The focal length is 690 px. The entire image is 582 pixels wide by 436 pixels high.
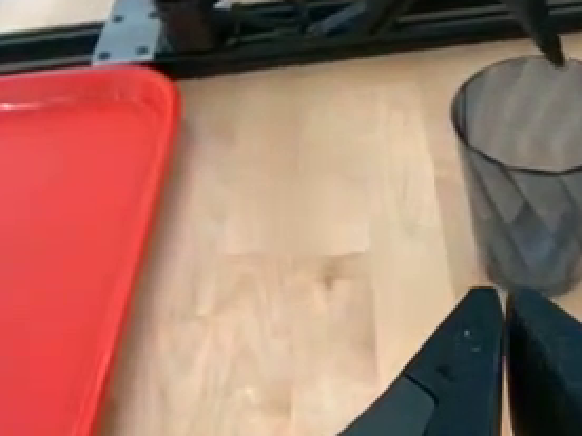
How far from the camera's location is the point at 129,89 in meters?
0.571

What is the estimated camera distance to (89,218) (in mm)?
495

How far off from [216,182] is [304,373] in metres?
0.173

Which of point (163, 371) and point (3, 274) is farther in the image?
point (3, 274)

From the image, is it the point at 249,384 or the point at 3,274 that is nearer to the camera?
the point at 249,384

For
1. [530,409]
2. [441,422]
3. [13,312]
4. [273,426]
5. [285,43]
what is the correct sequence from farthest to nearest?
1. [285,43]
2. [13,312]
3. [273,426]
4. [530,409]
5. [441,422]

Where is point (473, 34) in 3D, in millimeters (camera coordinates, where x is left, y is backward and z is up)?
(-149, -543, 151)

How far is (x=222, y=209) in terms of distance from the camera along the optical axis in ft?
1.571

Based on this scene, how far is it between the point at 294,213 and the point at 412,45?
19.3cm

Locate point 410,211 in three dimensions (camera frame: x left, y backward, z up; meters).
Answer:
(-0.077, -0.439, 0.004)

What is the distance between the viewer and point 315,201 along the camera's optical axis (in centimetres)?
46.5

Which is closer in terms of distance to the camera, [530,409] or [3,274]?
[530,409]

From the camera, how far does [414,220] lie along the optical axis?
1.422 feet

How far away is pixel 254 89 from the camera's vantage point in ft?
1.850

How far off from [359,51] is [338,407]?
1.023ft

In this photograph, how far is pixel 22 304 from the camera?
0.455 m

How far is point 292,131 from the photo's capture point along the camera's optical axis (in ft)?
1.704

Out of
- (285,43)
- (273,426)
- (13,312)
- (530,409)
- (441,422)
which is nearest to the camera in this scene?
(441,422)

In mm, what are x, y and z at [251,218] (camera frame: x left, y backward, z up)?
(24, -468, 0)

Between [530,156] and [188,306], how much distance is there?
0.219 m

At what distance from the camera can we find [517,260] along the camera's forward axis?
350 millimetres

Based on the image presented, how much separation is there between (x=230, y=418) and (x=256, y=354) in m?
0.038

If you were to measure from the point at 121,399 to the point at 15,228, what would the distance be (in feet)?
0.547
